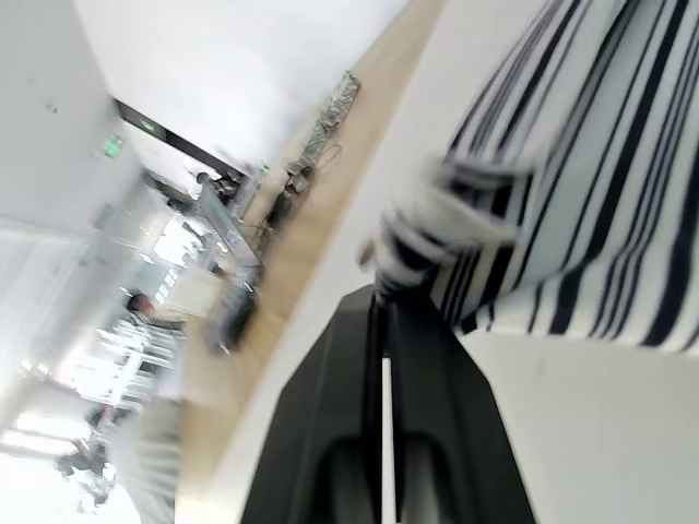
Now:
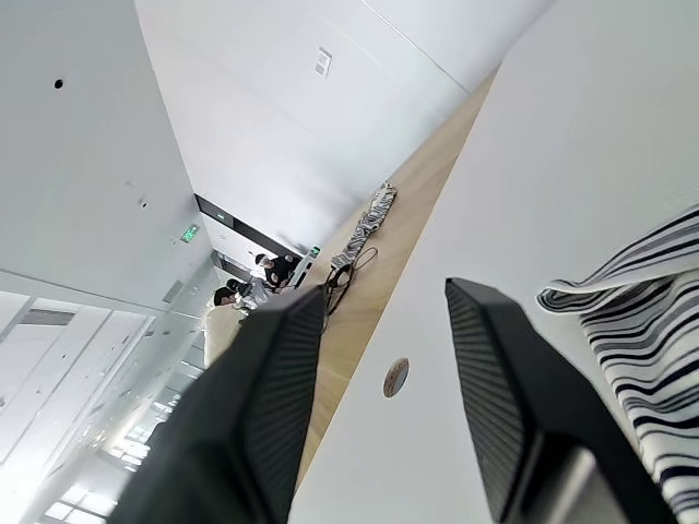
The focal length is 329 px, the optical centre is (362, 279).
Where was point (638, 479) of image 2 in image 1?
on the gripper
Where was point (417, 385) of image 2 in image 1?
hidden
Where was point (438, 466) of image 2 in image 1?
hidden
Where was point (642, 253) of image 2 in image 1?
moved
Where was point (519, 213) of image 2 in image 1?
hidden
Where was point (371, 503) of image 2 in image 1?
hidden
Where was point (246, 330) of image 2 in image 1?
on the gripper
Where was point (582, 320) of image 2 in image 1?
moved
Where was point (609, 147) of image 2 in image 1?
out of view
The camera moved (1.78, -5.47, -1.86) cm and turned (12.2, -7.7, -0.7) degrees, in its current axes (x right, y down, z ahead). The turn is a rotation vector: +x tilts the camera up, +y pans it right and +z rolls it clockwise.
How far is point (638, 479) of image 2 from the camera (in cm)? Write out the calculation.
Match in image 1: it moves with the camera, so can't triangulate
Depth ~ 4.5 cm
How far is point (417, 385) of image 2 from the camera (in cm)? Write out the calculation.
Match in image 1: hidden, so can't triangulate
Depth ~ 32.8 cm
